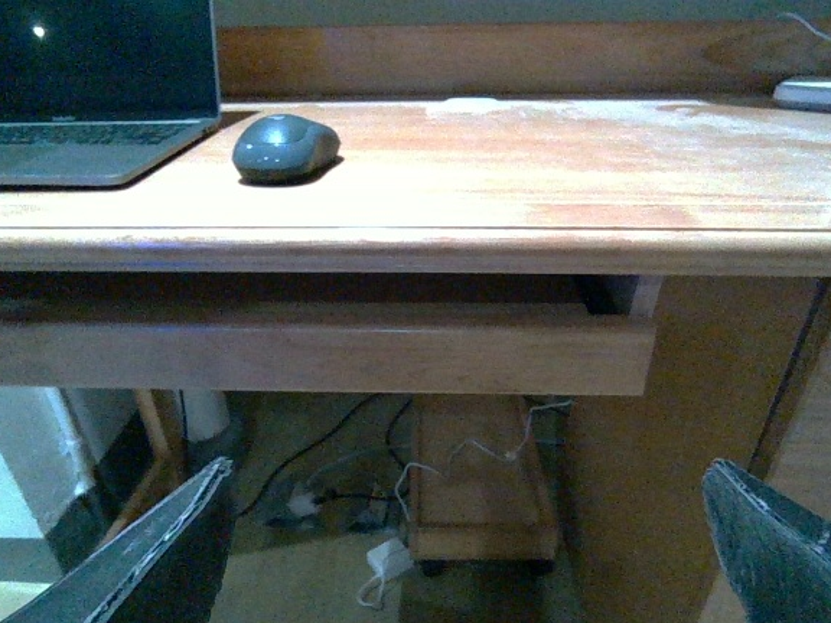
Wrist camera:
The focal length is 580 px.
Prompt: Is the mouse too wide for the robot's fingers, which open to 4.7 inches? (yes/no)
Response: No

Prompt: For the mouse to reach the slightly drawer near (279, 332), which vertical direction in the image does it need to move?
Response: Down

